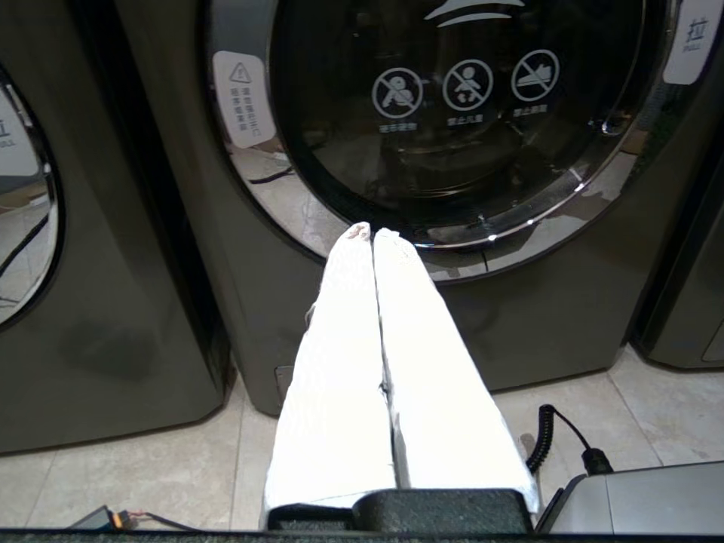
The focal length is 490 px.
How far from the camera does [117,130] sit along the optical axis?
1.779ft

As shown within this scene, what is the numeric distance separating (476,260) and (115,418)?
0.644 meters

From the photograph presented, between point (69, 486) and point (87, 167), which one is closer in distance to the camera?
point (87, 167)

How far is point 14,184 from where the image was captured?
0.533m

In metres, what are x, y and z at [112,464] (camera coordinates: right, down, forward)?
(-0.429, 0.332, 0.815)

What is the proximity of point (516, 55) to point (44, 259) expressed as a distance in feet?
1.977

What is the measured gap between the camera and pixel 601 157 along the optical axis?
615mm

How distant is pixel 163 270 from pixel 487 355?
51.7 centimetres

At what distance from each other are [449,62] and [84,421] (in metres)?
0.784

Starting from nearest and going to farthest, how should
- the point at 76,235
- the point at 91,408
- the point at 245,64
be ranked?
the point at 245,64
the point at 76,235
the point at 91,408

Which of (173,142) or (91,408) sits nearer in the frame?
(173,142)

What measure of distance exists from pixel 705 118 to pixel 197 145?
0.595 meters

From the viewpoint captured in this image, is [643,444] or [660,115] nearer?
[660,115]

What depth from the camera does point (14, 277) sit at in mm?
604

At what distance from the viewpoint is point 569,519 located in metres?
0.498

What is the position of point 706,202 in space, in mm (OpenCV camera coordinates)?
(481, -97, 728)

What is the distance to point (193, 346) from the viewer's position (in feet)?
2.506

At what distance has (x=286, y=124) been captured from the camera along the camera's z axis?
20.91 inches

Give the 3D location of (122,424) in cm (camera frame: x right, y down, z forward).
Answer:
(-41.5, 26.4, 82.3)

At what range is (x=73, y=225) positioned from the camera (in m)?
0.581

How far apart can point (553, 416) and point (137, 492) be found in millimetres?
697

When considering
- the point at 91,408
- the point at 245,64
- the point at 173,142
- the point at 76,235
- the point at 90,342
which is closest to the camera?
the point at 245,64

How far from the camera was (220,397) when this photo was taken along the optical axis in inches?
34.02
